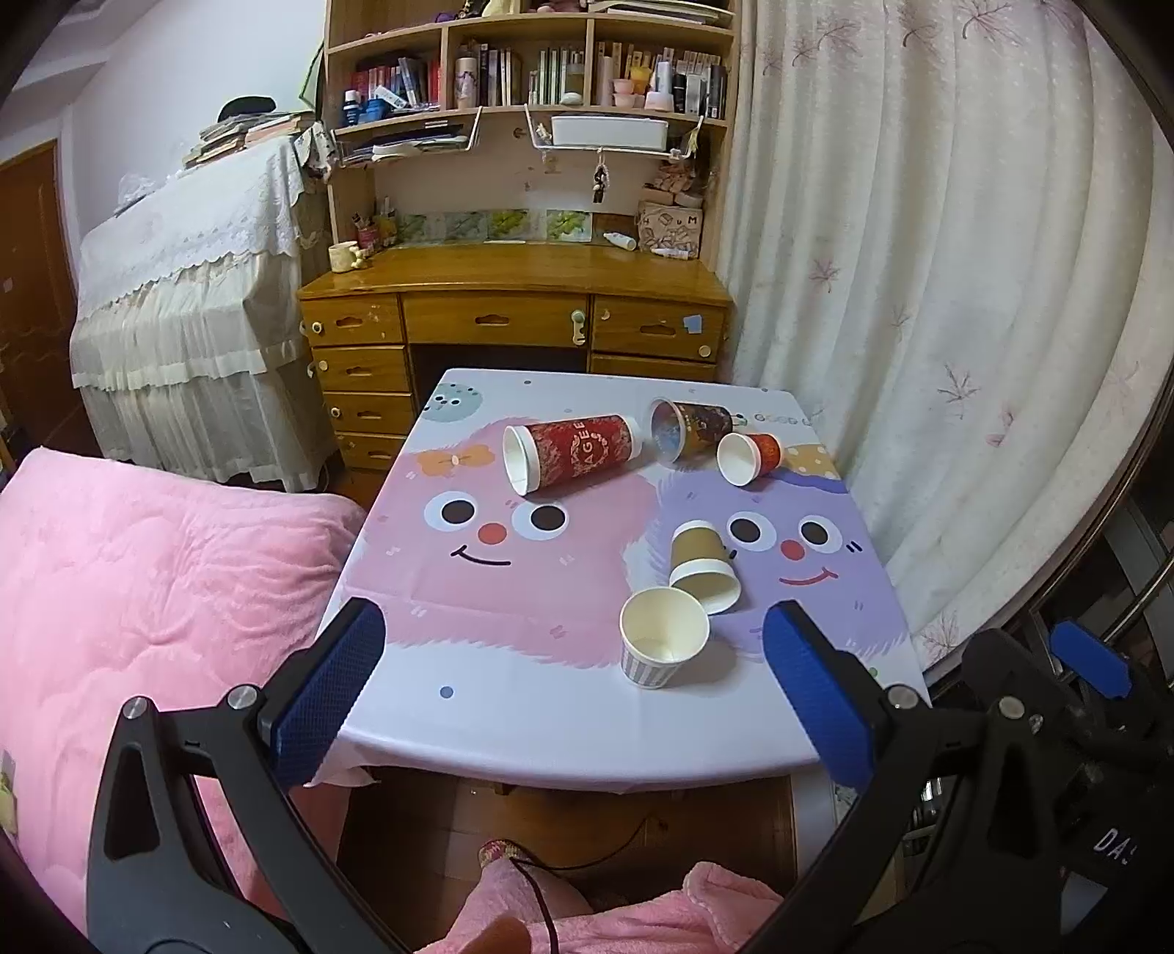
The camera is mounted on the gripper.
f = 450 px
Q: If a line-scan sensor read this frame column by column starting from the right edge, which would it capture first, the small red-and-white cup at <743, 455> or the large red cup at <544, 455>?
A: the small red-and-white cup
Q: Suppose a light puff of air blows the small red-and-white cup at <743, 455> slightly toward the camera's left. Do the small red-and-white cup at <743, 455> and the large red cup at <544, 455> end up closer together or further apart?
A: closer together
